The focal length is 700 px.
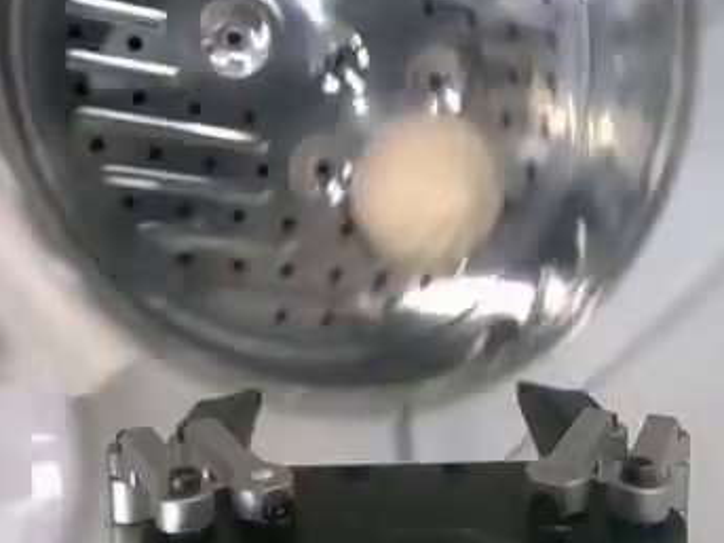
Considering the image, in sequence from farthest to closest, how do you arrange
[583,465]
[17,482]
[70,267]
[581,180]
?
[17,482] → [581,180] → [70,267] → [583,465]

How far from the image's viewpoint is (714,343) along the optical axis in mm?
614

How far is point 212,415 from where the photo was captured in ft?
0.612

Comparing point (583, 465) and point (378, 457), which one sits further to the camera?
point (378, 457)

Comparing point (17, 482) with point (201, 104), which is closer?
point (201, 104)

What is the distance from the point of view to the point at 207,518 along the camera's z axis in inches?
5.74

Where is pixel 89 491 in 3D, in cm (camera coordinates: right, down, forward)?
(-17.9, 14.4, 46.3)

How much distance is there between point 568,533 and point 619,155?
0.231 meters

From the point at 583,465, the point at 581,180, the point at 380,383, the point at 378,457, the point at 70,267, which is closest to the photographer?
the point at 583,465

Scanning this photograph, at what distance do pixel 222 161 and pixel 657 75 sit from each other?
0.205 m

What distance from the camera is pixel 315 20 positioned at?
12.52 inches

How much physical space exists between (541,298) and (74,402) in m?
0.301

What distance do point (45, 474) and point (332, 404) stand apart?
0.252 m

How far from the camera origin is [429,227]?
1.045 ft

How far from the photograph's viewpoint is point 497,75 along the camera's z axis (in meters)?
0.340

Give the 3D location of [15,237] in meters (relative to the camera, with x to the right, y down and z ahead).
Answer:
(-0.125, -0.012, 0.252)

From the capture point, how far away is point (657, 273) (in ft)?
1.940

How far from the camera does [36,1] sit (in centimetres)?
28.0

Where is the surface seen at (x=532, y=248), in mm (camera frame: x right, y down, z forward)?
(85, -12, 343)

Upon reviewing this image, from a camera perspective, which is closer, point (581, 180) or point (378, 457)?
point (581, 180)

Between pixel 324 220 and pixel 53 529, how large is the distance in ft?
0.929

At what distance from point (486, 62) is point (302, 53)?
91 mm

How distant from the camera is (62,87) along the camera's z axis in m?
0.293
